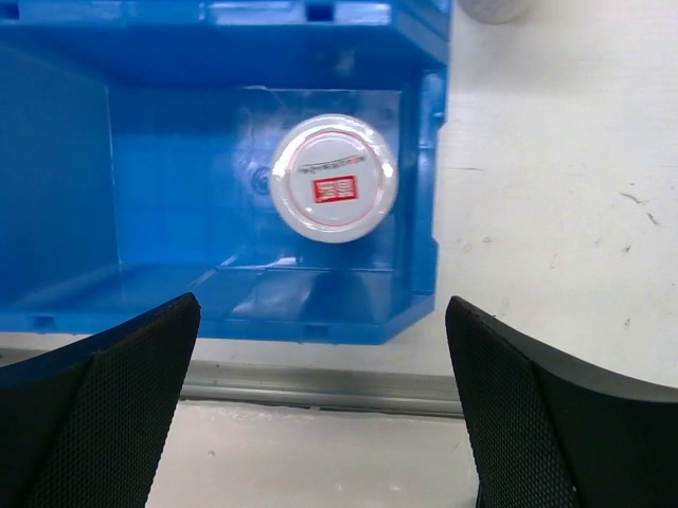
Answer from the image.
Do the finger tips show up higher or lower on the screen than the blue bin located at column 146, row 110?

lower

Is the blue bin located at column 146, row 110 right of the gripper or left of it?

left

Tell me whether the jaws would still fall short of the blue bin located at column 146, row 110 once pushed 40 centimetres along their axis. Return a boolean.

false

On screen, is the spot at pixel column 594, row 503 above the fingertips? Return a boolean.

false

